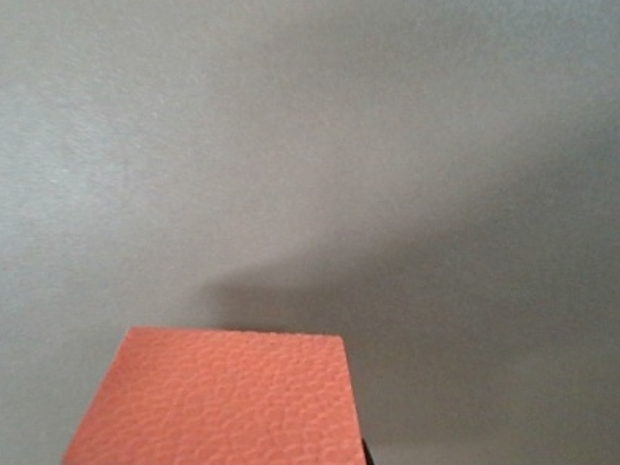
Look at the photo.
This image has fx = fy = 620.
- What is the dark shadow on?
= A plain grey surface.
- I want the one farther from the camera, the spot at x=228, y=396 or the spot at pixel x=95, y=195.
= spot at pixel x=95, y=195
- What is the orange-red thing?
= It's a flat-faced piece with a pebbled, leathery texture, possibly a gripper's finger pad.
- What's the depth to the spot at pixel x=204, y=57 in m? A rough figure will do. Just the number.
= 0.19
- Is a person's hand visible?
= No, there's no hand.
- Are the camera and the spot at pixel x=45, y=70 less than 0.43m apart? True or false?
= true
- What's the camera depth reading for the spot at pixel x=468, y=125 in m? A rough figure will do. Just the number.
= 0.20
